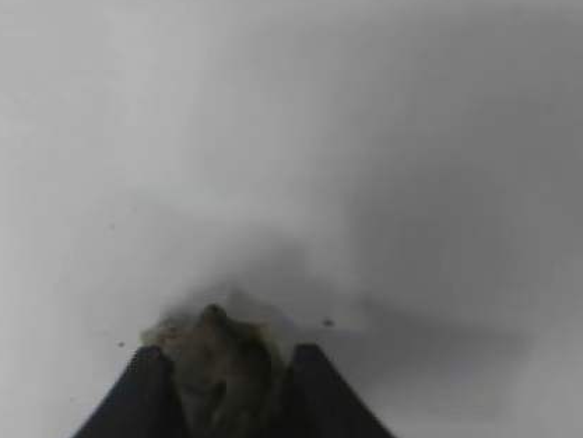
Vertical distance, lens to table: 11 cm
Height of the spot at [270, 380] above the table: 2 cm
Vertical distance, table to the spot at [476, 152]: 0 cm
